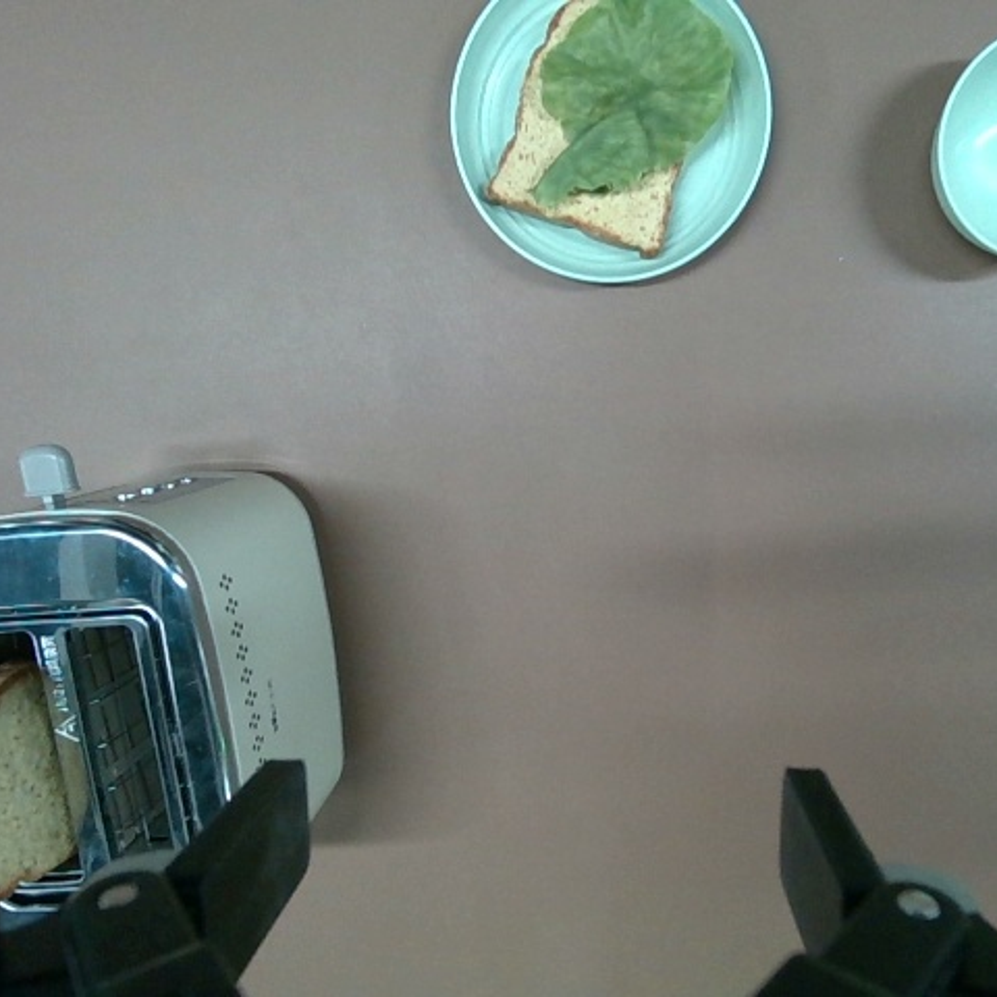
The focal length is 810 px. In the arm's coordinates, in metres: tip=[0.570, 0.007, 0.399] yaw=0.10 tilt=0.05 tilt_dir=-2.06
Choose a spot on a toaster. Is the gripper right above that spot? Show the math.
Toaster: at (163, 601)
Going straight down, the gripper lands at: (599, 521)
Gap right in the picture ≈ -0.210 m
Gap up in the picture ≈ -0.009 m
Picture right, in the arm's axes = (cos(yaw), sin(yaw)) = (cos(0.10), sin(0.10)) = (0.995, 0.100)
Picture up, in the arm's axes = (-sin(yaw), cos(yaw)) = (-0.100, 0.995)
Move = gap right · picture right + gap up · picture up = -0.210 · (0.995, 0.100) + (-0.009) · (-0.100, 0.995) = (-0.208, -0.030) m
Goal = tip + move = (0.570, 0.007) + (-0.208, -0.030) = (0.362, -0.023) m
Length of the move = √((-0.208)² + (-0.030)²) = 0.210 m
Lined up (within 0.02 m)? 0.210 ≥ 0.02, so no
